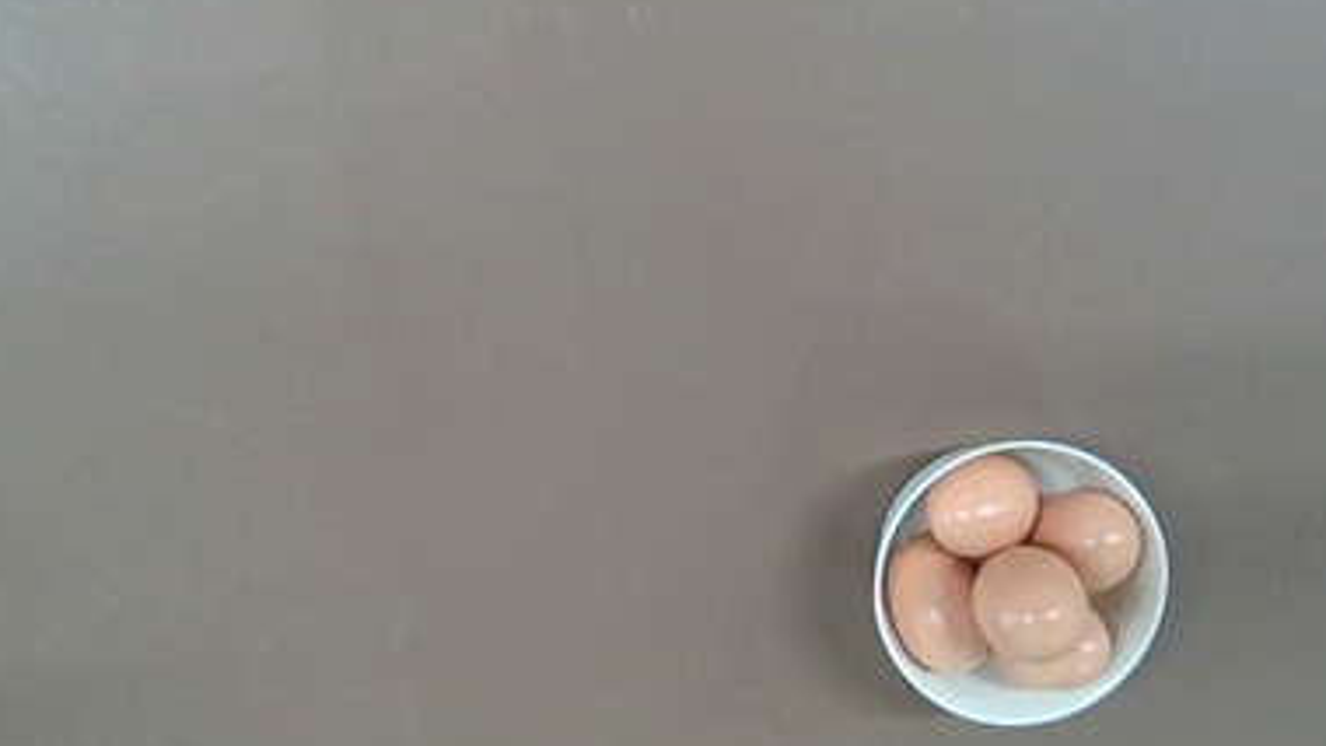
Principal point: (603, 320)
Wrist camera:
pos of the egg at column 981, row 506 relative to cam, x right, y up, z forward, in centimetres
(14.9, -7.3, 53.2)
